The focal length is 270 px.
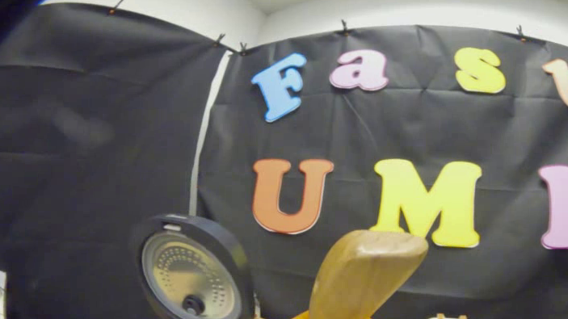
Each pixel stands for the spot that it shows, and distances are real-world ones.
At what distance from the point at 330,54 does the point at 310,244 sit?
0.917m

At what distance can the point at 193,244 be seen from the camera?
1.084ft

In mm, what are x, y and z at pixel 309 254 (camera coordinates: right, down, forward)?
(78, 357, 805)

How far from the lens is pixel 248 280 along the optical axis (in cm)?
31.1

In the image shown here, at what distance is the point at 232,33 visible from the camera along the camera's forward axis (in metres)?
1.633

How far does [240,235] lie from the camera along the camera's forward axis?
90.6cm

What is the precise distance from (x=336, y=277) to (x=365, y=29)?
4.267 feet

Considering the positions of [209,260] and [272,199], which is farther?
[272,199]

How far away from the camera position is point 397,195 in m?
0.767

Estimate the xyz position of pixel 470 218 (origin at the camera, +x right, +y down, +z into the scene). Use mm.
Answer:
(557, 177, 614)

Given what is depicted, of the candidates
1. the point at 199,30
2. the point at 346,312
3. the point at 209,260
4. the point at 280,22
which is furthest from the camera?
the point at 280,22

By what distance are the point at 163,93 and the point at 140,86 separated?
5.91 inches

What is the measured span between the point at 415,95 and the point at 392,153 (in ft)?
0.934

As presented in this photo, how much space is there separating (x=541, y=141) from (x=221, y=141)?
1.226 m

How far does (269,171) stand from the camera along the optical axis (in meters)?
0.938

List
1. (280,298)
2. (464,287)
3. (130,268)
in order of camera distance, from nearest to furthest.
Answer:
1. (464,287)
2. (280,298)
3. (130,268)

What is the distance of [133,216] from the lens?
99.7 centimetres

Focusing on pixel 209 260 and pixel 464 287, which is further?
pixel 464 287

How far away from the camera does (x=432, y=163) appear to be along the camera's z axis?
2.457ft

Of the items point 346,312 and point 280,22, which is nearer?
point 346,312

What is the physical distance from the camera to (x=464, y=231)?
1.995ft

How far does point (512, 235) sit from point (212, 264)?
31.44 inches

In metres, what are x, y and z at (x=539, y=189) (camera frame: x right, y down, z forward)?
(0.783, 0.050, 0.510)
